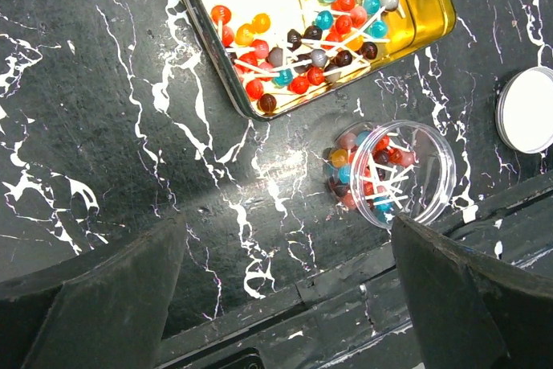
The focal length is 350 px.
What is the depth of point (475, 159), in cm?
34.7
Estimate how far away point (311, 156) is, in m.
0.29
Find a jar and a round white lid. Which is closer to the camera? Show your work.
Jar: at (390, 163), depth ≈ 30.9 cm
Round white lid: at (534, 97), depth ≈ 34.9 cm
Comparison: 30.9 < 34.9
Closer: jar
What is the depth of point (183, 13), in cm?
24.6
